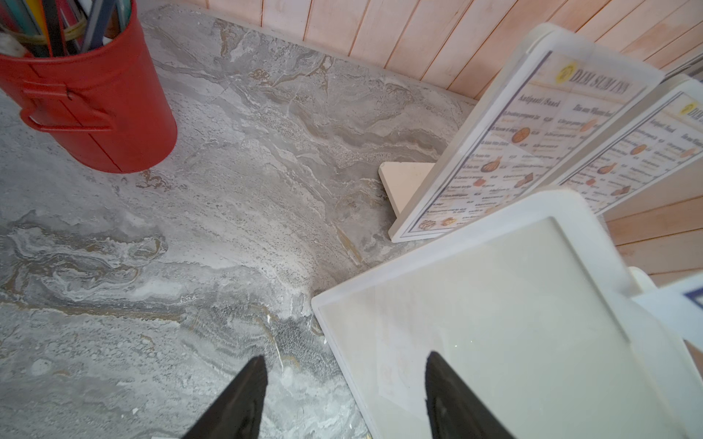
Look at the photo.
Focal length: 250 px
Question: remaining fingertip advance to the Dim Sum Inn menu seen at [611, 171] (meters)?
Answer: I'd say 0.254 meters.

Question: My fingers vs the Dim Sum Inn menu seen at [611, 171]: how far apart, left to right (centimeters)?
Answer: Probably 34.8 centimeters right.

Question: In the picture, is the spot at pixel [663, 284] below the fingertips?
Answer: No.

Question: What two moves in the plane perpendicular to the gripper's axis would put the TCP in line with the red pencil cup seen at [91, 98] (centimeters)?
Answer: The sideways and vertical offset from the gripper's axis to the red pencil cup seen at [91, 98] is 16.5 centimeters left and 8.5 centimeters up.

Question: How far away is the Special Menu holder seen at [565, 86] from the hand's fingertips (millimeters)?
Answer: approx 232 millimeters

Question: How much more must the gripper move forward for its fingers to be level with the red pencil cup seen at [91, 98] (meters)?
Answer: Approx. 0.115 meters.

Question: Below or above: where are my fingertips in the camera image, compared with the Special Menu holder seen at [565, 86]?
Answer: The fingertips appear below the Special Menu holder seen at [565, 86] in the camera image.

